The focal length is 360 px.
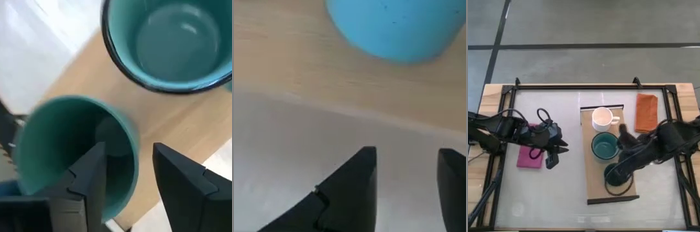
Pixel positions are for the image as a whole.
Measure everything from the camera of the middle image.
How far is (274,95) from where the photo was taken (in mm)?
223

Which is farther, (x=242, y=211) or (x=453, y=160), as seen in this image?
(x=242, y=211)

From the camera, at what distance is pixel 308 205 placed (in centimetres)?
7.0

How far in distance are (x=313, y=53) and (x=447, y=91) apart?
9.4 centimetres

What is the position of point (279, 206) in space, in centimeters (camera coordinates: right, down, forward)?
(-6.4, 8.3, 33.9)

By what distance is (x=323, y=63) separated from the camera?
0.766 ft

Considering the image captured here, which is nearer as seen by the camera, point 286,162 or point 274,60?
point 274,60

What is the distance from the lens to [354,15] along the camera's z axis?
0.702 ft

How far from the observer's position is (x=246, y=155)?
1.159ft

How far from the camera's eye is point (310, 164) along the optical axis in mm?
360

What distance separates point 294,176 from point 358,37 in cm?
17.5

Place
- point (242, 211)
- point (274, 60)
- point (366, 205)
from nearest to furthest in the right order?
1. point (366, 205)
2. point (274, 60)
3. point (242, 211)

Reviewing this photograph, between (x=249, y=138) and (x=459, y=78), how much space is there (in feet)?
0.707

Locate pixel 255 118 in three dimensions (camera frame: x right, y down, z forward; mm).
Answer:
(-95, 2, 370)

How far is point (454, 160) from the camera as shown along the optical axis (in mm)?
93

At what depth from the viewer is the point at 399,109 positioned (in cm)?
22.8

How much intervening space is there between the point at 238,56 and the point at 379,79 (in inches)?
3.58

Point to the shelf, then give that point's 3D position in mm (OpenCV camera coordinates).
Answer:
(276, 54), at (-47, -40, 231)
